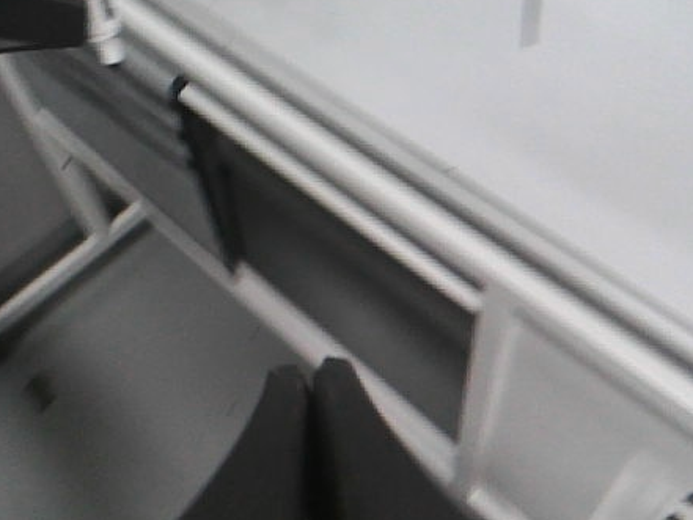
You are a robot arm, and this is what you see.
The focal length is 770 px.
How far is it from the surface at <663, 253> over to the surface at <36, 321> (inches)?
47.9 in
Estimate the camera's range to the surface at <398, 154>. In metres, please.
0.405 m
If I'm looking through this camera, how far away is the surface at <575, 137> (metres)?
0.309 m
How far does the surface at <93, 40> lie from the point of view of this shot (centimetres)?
26.8 cm
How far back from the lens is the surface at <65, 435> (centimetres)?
122.7 cm
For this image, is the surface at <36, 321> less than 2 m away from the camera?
Yes
